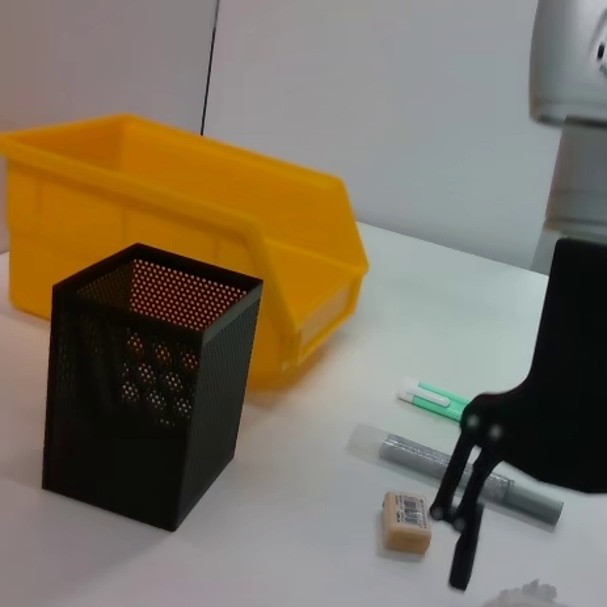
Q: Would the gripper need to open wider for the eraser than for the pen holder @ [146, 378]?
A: no
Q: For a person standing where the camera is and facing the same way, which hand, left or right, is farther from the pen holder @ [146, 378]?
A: right
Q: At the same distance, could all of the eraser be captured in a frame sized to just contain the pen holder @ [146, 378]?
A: yes
